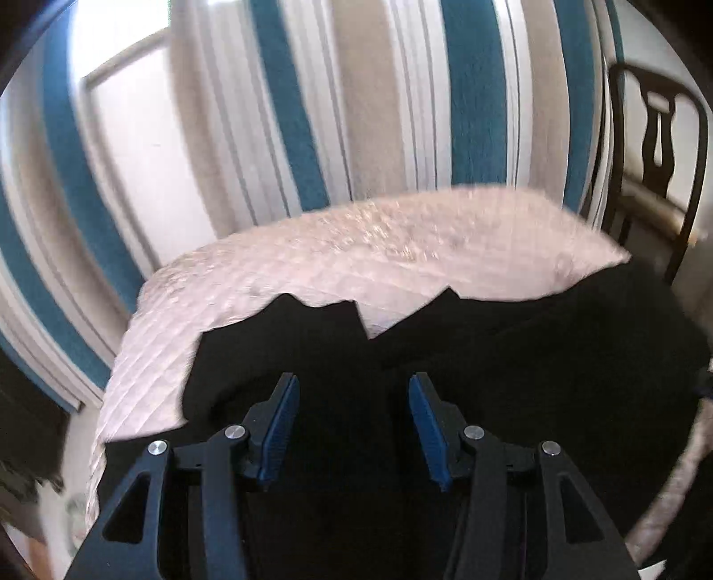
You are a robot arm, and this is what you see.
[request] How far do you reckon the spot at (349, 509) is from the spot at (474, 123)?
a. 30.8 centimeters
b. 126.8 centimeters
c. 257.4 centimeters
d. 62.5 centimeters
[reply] d.
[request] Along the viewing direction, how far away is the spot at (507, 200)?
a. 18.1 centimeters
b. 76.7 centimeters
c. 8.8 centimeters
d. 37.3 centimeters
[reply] d.
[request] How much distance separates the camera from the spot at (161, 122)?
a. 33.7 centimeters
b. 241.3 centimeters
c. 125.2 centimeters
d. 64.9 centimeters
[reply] a.
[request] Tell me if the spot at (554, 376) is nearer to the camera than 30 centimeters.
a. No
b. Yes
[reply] b.
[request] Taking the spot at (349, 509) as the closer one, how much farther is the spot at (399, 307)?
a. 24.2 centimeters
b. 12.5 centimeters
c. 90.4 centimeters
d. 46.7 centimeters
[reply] b.
